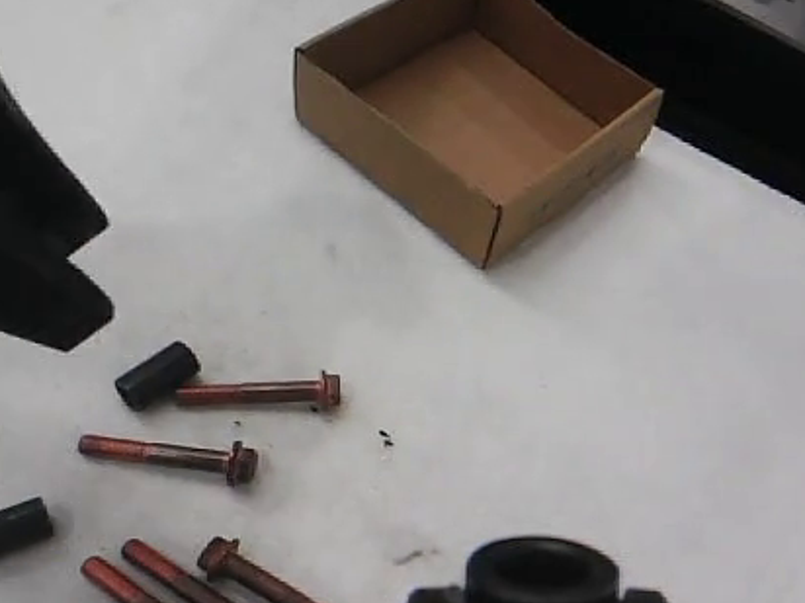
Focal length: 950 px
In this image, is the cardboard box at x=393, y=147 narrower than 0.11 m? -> no
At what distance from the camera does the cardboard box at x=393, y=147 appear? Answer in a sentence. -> The distance between the lens and the cardboard box at x=393, y=147 is 49.6 cm.
